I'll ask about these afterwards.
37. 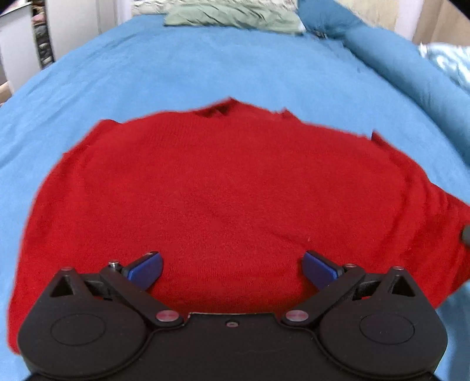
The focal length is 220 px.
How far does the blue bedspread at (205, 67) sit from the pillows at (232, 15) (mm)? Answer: 667 millimetres
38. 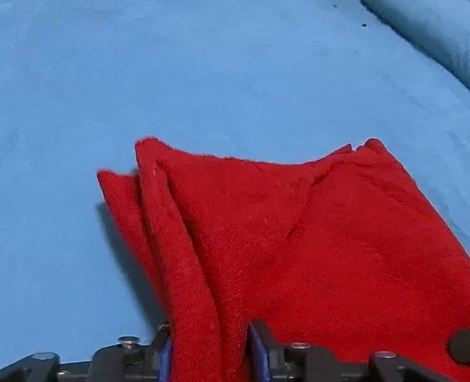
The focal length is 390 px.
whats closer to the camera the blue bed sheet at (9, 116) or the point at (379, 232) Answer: the point at (379, 232)
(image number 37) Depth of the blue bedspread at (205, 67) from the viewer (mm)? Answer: 349 millimetres
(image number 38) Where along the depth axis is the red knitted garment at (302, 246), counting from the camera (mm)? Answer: 179 millimetres
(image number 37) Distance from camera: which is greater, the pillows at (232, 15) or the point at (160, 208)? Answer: the pillows at (232, 15)
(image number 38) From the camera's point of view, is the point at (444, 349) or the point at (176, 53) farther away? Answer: the point at (176, 53)
